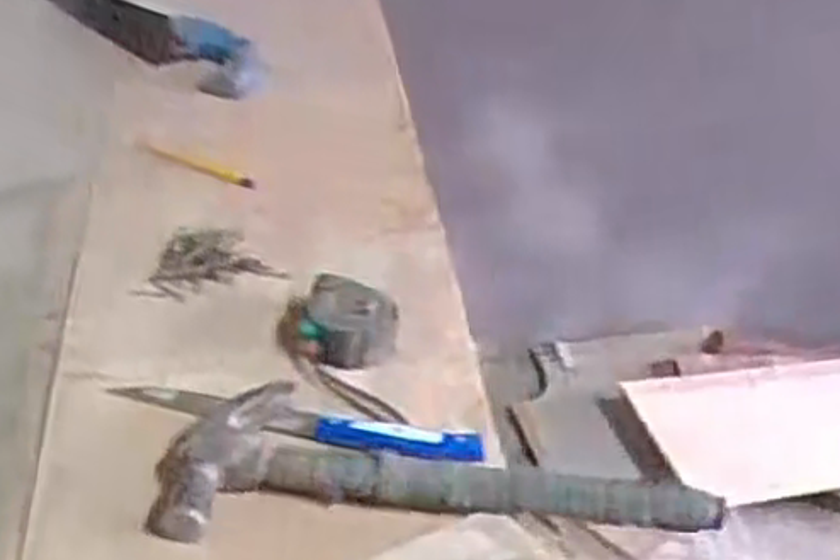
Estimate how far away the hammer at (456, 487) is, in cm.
73.2
